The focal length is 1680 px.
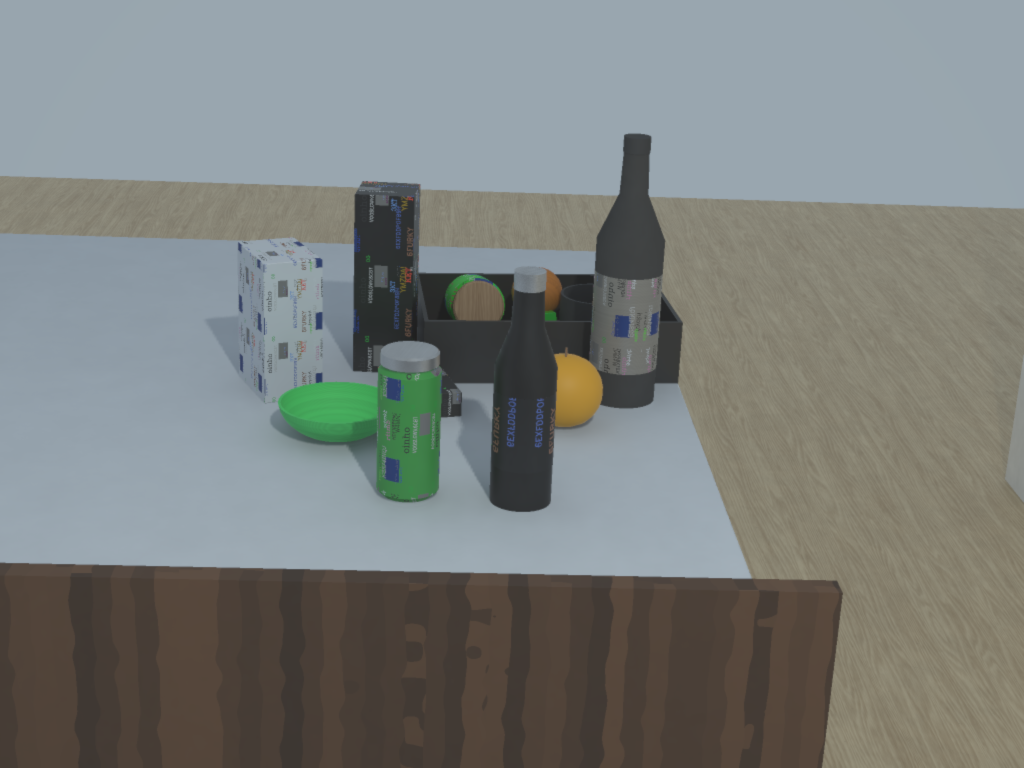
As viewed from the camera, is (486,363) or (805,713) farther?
(486,363)

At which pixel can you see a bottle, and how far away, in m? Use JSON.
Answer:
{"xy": [628, 286], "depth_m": 1.834}

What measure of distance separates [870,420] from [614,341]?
2.454 meters

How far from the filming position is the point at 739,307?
5.054 meters

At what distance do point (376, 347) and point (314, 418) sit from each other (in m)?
0.181

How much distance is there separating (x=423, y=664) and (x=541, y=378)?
1.366ft

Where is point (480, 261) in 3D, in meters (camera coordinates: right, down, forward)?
(-0.046, -0.178, 2.436)

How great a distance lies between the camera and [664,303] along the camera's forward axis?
2.022m

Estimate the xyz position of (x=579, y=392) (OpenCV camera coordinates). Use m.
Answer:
(0.072, 0.009, 1.778)

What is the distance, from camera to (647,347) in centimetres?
186.6

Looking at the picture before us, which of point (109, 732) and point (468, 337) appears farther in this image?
point (468, 337)

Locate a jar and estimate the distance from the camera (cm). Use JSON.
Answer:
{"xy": [408, 421], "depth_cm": 157.8}

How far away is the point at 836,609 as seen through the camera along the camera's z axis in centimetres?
120.8

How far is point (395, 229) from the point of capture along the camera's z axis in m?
1.902

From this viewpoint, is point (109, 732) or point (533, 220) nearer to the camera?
point (109, 732)

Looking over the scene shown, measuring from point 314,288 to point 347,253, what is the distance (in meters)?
0.623

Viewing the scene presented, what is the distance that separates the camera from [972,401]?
434.4 centimetres

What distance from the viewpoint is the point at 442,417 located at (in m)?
1.831

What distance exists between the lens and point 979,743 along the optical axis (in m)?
2.764
